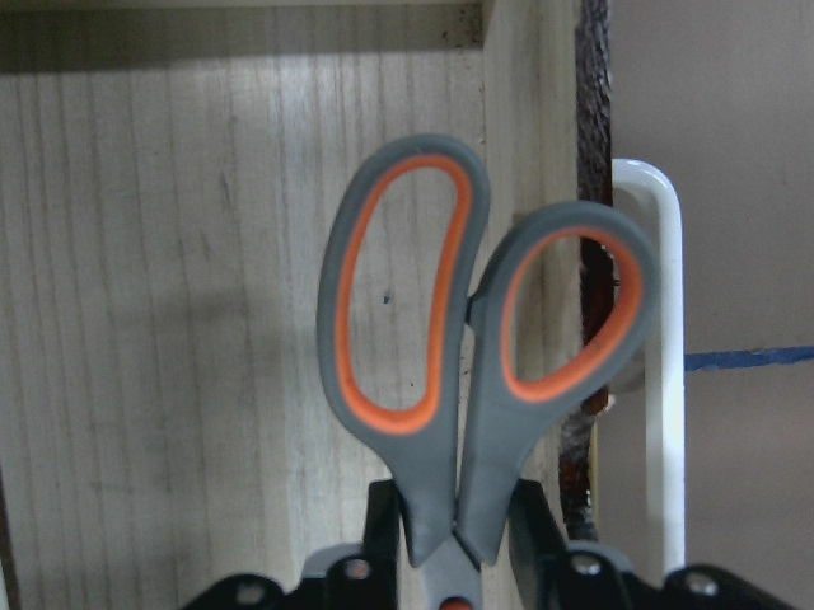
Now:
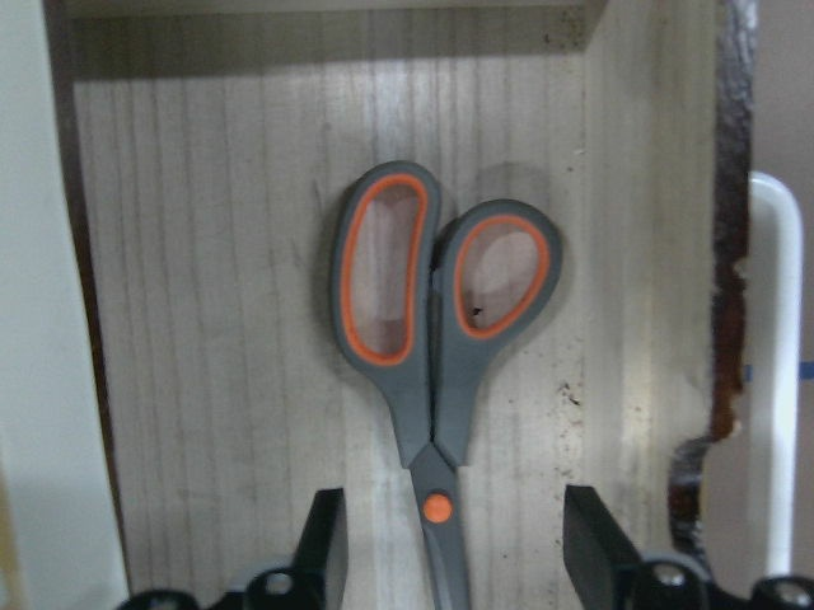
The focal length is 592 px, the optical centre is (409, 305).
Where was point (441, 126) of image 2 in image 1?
[347, 119]
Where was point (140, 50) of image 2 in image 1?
[45, 43]
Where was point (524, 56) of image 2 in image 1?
[425, 52]
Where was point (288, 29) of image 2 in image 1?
[193, 24]
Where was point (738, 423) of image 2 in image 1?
[611, 398]
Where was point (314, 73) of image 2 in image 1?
[220, 67]
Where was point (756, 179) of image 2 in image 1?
[635, 167]
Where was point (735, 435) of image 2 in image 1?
[609, 408]
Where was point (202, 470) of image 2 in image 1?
[115, 462]
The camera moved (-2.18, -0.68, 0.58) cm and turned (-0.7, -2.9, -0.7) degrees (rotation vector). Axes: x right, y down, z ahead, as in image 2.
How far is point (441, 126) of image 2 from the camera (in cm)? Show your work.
Match in image 1: (347, 119)
Lens distortion: small
Without the rotation = (347, 119) rotated by (0.7, 2.9, 0.7) degrees = (379, 111)
Shift in x = 379 - 441 = -62 px
Pixels from centre = 379 - 409 = -30 px
Depth = (focal length * move right - pixels from centre * move ahead) / shift = (592 * (-2.18) - (-30) * 0.58) / (-62) = (-1290.56 - (-17.4)) / (-62) = -1273.16 / (-62) = 20.5 cm
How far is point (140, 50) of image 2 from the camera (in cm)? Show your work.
Match in image 1: (45, 43)
Lens distortion: small
Without the rotation = (45, 43) rotated by (0.7, 2.9, 0.7) degrees = (86, 38)
Shift in x = 86 - 140 = -54 px
Pixels from centre = 86 - 409 = -323 px
Depth = (focal length * move right - pixels from centre * move ahead) / shift = (592 * (-2.18) - (-323) * 0.58) / (-54) = (-1290.56 - (-187.34)) / (-54) = -1103.22 / (-54) = 20.4 cm
